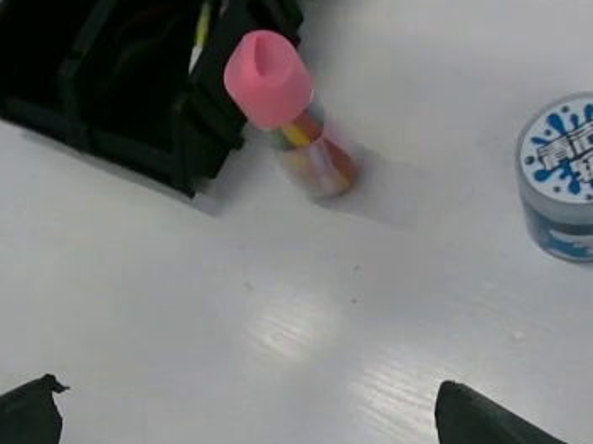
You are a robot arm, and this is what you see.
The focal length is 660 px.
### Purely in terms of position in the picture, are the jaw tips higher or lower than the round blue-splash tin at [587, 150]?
lower

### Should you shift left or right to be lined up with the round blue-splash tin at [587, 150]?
right

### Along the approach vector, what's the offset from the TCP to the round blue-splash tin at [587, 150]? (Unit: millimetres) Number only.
184

